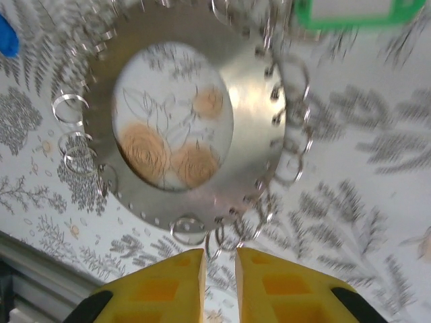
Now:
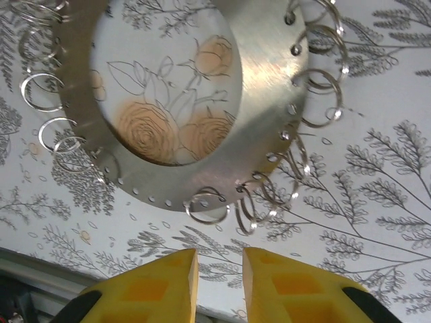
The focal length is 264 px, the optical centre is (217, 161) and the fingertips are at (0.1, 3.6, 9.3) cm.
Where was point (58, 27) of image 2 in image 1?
[93, 62]
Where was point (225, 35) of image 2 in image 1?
[219, 87]
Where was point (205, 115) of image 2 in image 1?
[194, 146]
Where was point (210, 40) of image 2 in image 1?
[207, 89]
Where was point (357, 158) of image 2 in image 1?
[308, 203]
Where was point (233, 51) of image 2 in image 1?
[224, 101]
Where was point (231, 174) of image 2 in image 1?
[212, 206]
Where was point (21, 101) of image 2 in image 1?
[45, 106]
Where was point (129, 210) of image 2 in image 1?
[118, 215]
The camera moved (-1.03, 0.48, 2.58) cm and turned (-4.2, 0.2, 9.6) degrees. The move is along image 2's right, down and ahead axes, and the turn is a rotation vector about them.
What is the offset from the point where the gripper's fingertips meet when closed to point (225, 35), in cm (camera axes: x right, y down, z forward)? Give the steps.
Same point in image 1: (219, 87)
Lens distortion: small
Corrected for the turn = (219, 87) rotated by (4.2, -0.2, -9.6) degrees = (204, 67)
Parallax in y = 67 - 35 = 32 px
Pixels from centre = 67 - 161 = -94 px
Depth = (focal length * move down - pixels from centre * move ahead) / parallax = (264 * 0.48 - (-94) * 2.58) / 32 = (126.72 - (-242.52)) / 32 = 369.24 / 32 = 11.5 cm
Right of the camera = (x - centre x) * depth / focal length = (225 - 217) * 11.5 / 264 = 0.3 cm
Down from the camera = (y - centre y) * depth / focal length = (35 - 161) * 11.5 / 264 = -5.5 cm
Offset = (right, down, depth) - fingertips = (0.3, -5.5, 11.5) - (0.1, 3.6, 9.3) = (0.2, -9.1, 2.2) cm
Would closing now pinch that exact spot? no
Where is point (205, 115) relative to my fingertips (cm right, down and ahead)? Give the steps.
Same point in image 1: (194, 146)
Lens distortion: small
Corrected for the turn = (194, 146) rotated by (4.2, -0.2, -9.6) degrees = (189, 131)
Parallax in x = 189 - 205 = -16 px
Pixels from centre = 189 - 217 = -28 px
Depth = (focal length * move right - pixels from centre * move ahead) / parallax = (264 * (-1.03) - (-28) * 2.58) / (-16) = (-271.92 - (-72.24)) / (-16) = -199.68 / (-16) = 12.5 cm
Right of the camera = (x - centre x) * depth / focal length = (205 - 217) * 12.5 / 264 = -0.6 cm
Down from the camera = (y - centre y) * depth / focal length = (115 - 161) * 12.5 / 264 = -2.2 cm
Offset = (right, down, depth) - fingertips = (-0.6, -2.2, 12.5) - (0.1, 3.6, 9.3) = (-0.7, -5.8, 3.2) cm
Would closing now pinch that exact spot? no
